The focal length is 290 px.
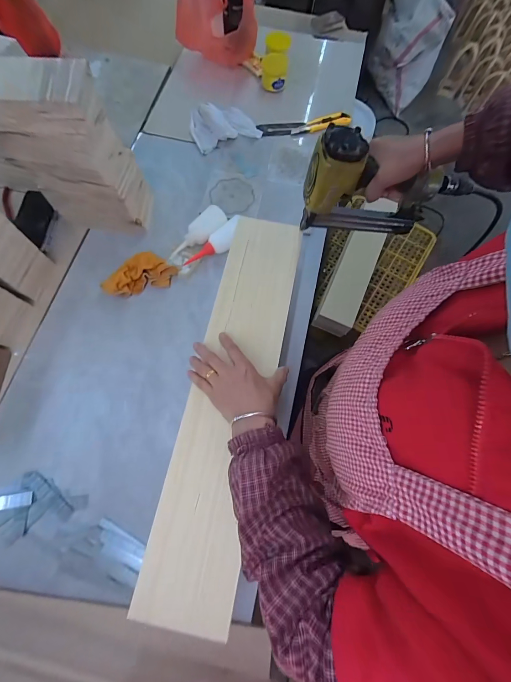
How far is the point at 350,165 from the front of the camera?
0.372 meters

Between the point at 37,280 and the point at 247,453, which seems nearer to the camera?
the point at 247,453

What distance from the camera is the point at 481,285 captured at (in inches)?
8.94

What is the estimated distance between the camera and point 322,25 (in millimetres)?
1059

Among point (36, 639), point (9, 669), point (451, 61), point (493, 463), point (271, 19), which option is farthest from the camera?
point (451, 61)

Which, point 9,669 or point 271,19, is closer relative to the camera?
point 9,669

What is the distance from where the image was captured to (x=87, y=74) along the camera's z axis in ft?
1.615

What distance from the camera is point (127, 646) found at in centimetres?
45.3

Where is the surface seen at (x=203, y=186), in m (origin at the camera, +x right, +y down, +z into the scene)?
(-0.144, -0.428, 0.803)

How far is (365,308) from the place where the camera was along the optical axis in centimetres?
113.3

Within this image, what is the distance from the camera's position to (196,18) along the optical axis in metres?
0.814

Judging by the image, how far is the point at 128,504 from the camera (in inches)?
21.78

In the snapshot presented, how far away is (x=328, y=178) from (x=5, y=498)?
2.568 feet

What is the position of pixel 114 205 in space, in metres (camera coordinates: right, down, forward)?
(-0.316, -0.302, 0.650)

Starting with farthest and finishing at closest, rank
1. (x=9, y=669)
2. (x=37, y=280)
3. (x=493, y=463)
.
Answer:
(x=37, y=280) → (x=9, y=669) → (x=493, y=463)

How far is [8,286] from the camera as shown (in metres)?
0.608

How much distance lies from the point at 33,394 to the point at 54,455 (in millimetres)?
132

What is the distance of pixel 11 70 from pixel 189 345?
0.538 meters

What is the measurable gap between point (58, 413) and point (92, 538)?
246 millimetres

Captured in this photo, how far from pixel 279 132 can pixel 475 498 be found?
1011 mm

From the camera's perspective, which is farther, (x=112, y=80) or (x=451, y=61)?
(x=451, y=61)

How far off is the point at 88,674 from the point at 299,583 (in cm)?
40.2

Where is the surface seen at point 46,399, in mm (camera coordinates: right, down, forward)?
(-429, 120, 596)
